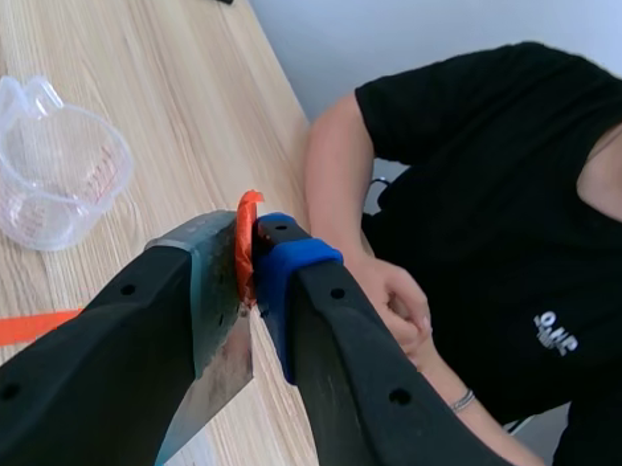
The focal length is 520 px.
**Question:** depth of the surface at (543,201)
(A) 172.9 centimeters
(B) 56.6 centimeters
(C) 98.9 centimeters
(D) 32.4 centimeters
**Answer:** (B)

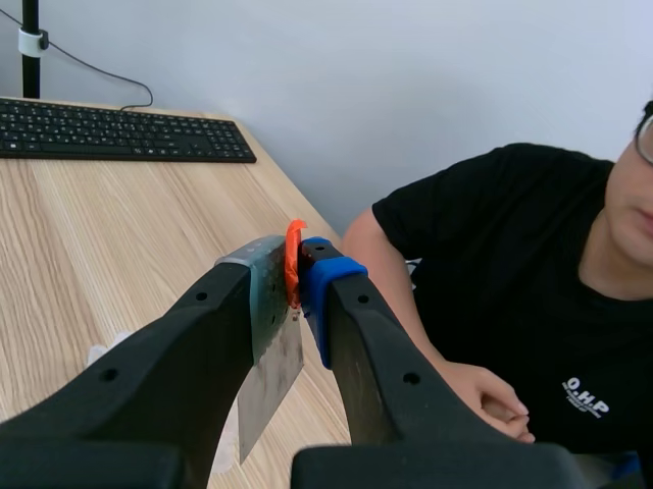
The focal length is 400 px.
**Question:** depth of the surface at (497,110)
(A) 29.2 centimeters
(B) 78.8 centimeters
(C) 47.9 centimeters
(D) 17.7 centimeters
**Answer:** (B)

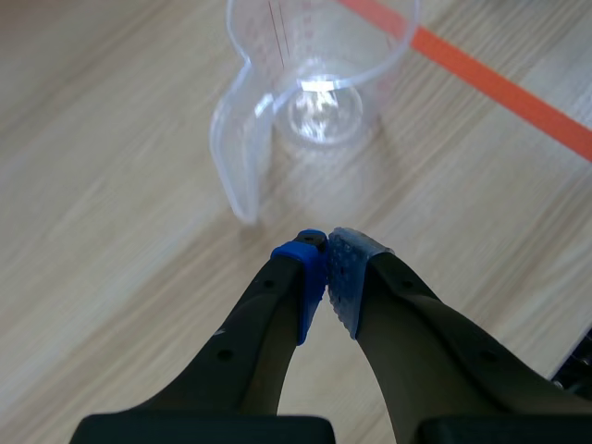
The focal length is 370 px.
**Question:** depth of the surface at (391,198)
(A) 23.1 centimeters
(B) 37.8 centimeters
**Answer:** (A)

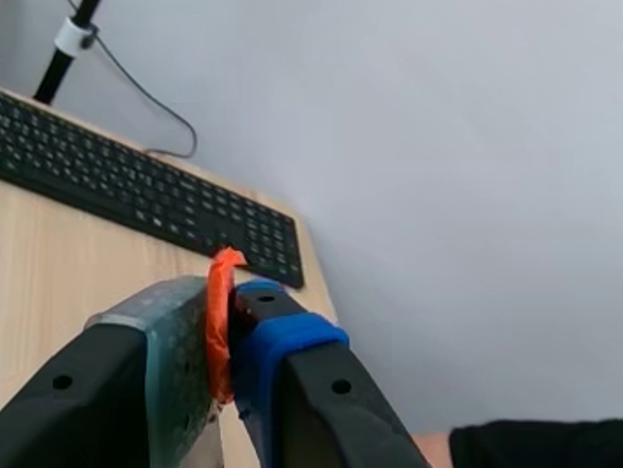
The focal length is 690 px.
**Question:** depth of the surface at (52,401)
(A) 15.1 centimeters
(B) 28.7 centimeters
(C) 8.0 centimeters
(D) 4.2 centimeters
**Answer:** (C)

